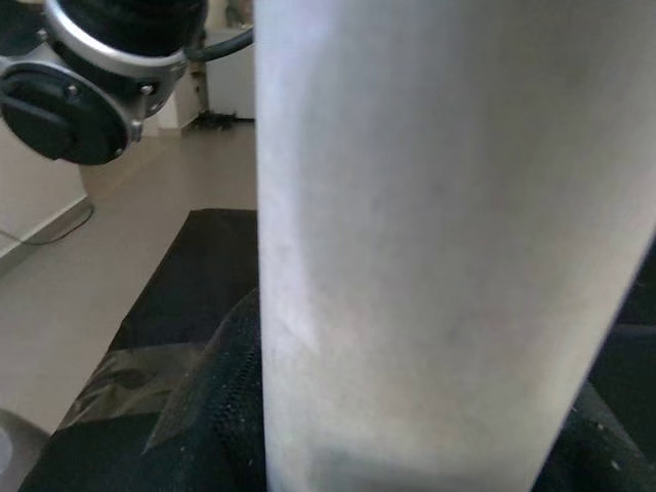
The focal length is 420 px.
Q1. Calculate the distance from the surface at column 488, row 415 to the surface at column 580, row 50.
a: 19 mm
b: 44 mm
c: 28 mm
A1. b

Q2. I want to know how far the surface at column 283, row 73 is from the camera.
a: 48 mm
b: 28 mm
A2. a

Q3. distance from camera to the surface at column 488, row 415?
a: 38 mm
b: 110 mm
c: 77 mm
d: 54 mm
A3. d

Q4. How far back from the lens is the surface at column 286, row 185?
a: 32 mm
b: 53 mm
A4. b

Q5. Please compute the straight-line distance between the surface at column 289, row 347 and the surface at column 451, row 361.
a: 43 mm
b: 5 mm
c: 10 mm
d: 21 mm
A5. d

Q6. What distance is the surface at column 622, row 438 from the camera at?
a: 61 mm
b: 30 mm
c: 42 mm
A6. a

Q7. Can you tell if the surface at column 451, row 361 is more than 30 mm away from the camera?
a: Yes
b: No
A7. a

